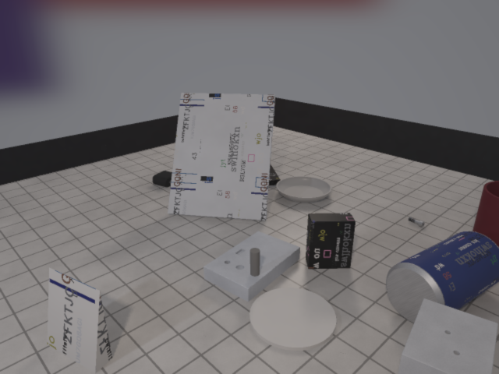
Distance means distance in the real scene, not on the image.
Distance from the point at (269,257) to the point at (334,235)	0.084 m
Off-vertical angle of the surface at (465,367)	90 deg
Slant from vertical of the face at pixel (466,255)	66 deg
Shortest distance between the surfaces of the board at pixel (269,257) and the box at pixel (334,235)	0.007 m
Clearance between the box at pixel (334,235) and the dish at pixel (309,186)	0.154 m
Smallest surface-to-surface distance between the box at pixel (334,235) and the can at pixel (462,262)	0.065 m
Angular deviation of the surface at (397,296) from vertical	0 deg
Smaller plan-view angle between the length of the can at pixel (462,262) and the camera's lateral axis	34 deg
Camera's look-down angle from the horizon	23 deg
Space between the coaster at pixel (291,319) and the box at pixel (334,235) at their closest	0.045 m
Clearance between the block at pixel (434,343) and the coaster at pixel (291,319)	0.072 m
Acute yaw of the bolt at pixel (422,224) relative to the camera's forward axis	36 deg
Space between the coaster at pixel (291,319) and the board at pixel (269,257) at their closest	0.007 m
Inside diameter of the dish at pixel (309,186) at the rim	0.092 m
